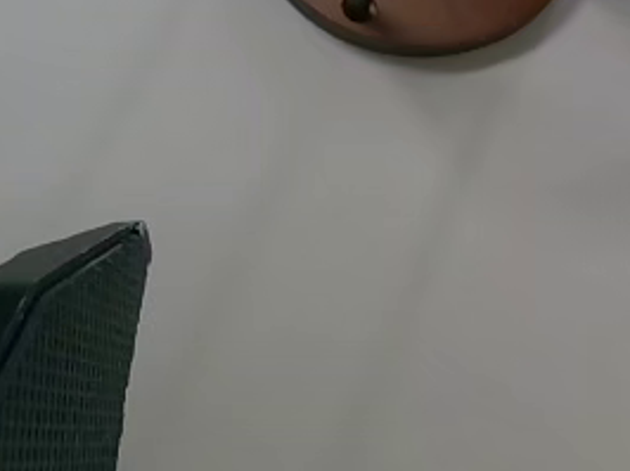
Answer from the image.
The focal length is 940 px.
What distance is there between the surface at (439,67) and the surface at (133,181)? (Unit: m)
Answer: 0.089 m
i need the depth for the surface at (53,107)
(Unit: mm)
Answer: 251 mm
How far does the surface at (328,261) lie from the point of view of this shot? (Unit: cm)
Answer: 25.0 cm
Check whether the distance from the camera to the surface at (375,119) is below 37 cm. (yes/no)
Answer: Yes
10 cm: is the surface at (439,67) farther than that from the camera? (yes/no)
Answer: Yes
